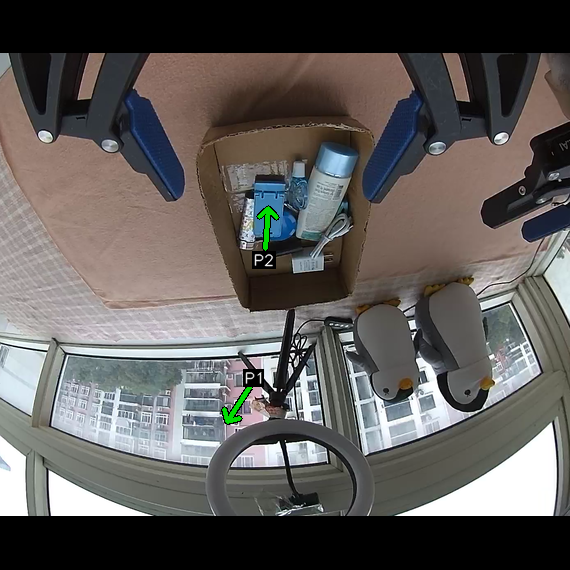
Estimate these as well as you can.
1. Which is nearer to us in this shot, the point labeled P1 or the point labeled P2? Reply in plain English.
In the comparison between the point labeled P1 and the point labeled P2, the closer to the camera is the point labeled P2.
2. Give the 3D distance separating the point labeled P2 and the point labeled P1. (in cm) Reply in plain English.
From the point labeled P2 to the point labeled P1 it is 49.2 cm.
